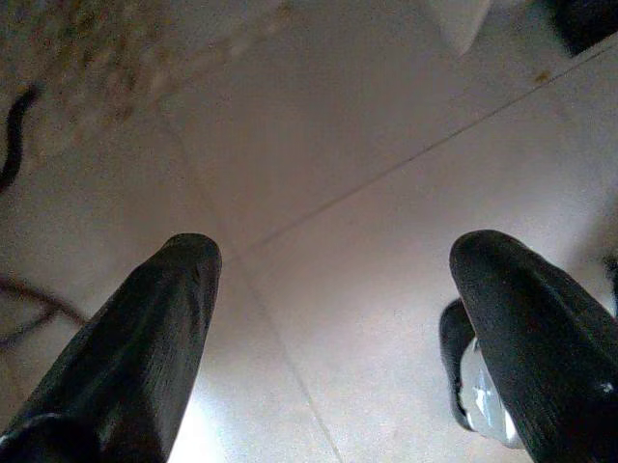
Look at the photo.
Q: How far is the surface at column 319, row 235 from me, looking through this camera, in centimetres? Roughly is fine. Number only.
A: 67
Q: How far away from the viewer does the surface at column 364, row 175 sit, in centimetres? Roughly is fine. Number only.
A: 66
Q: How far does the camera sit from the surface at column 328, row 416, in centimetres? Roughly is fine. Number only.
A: 66
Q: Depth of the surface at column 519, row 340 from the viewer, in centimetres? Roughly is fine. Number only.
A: 7
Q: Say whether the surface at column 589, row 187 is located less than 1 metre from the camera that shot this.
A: yes
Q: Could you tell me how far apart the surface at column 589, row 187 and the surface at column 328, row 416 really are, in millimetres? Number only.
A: 553
